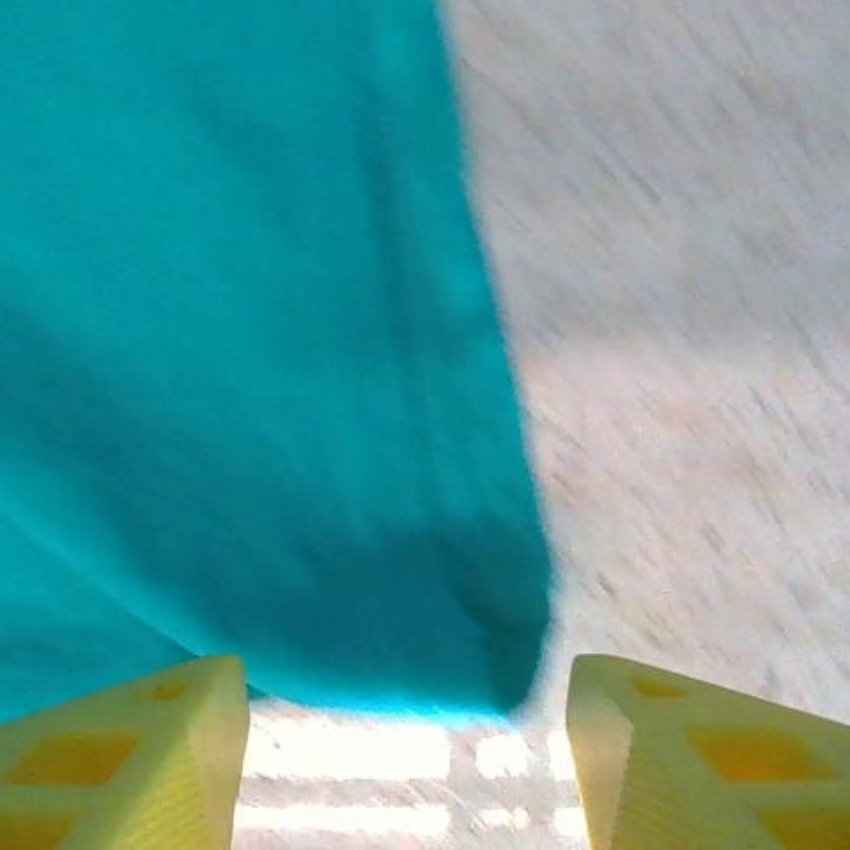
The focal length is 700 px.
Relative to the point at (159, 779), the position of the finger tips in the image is higher.
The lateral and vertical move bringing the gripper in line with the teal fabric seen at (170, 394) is 6 cm left and 0 cm up.
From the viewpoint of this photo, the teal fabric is 17 cm away.
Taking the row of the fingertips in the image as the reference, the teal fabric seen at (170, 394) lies above it.
